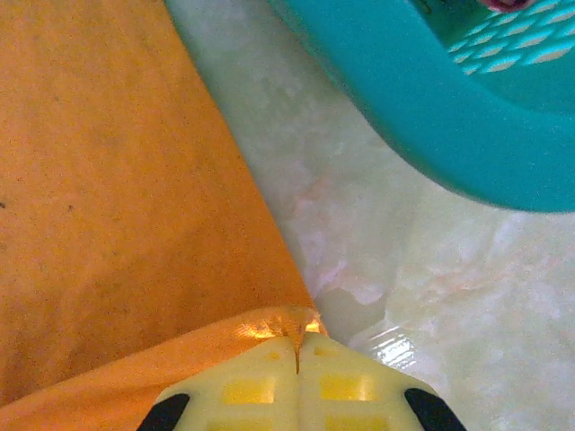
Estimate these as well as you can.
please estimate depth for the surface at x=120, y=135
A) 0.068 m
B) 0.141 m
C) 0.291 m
B)
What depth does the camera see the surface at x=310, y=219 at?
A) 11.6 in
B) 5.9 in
B)
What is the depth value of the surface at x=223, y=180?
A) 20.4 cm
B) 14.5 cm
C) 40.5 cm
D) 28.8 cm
B)
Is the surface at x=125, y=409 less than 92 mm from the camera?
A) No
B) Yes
A)
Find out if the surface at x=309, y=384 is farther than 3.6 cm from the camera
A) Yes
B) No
A)
